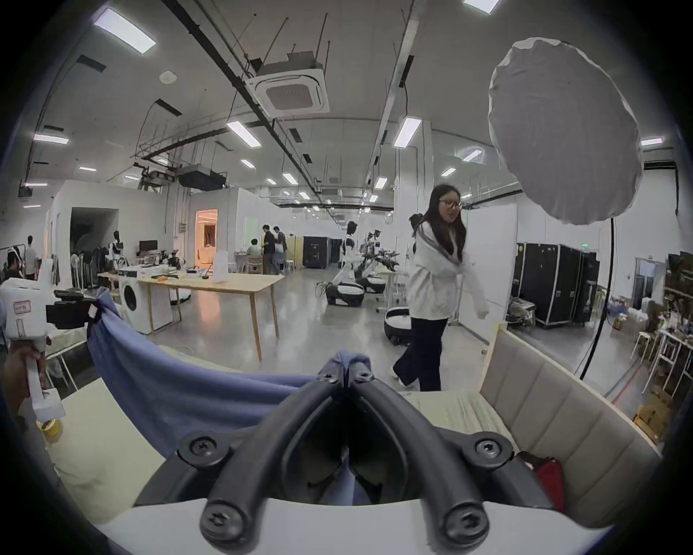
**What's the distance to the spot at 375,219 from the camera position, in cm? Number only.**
768

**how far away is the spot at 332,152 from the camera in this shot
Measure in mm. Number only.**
7151

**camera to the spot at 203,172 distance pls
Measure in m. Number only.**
4.73

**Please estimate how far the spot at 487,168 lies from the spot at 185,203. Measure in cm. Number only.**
1141

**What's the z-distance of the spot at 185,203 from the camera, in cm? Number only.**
573

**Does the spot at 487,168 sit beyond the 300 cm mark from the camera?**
yes

